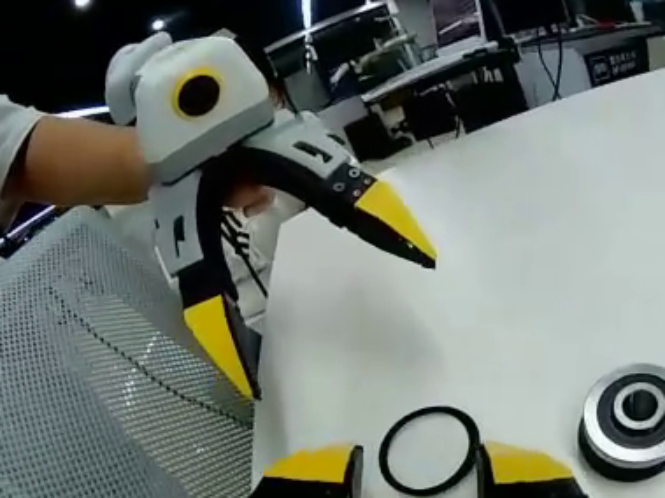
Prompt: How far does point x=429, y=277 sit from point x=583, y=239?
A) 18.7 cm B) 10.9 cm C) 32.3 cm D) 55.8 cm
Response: B)

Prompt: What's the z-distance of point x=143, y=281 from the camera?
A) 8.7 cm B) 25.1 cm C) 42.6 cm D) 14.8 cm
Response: B)

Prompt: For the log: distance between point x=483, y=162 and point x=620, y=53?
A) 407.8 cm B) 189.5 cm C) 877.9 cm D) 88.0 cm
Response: B)

